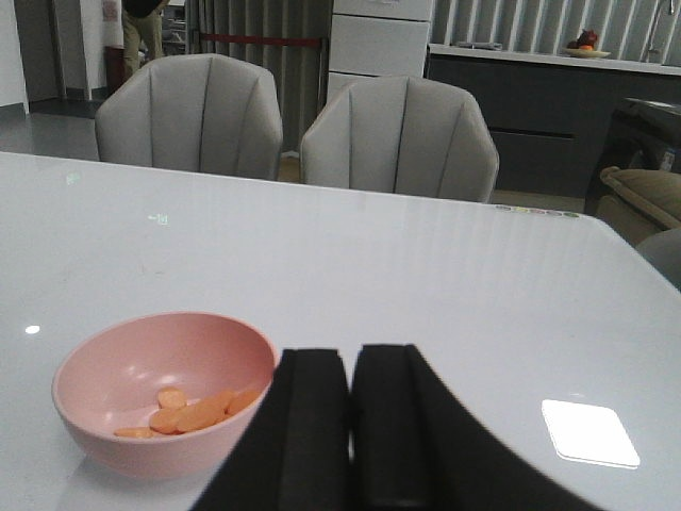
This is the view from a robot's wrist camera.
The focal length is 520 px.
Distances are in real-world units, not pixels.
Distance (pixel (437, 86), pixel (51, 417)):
119.7 centimetres
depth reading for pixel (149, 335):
39.1 centimetres
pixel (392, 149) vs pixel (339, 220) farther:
Pixel (392, 149)
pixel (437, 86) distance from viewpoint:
134.4 centimetres
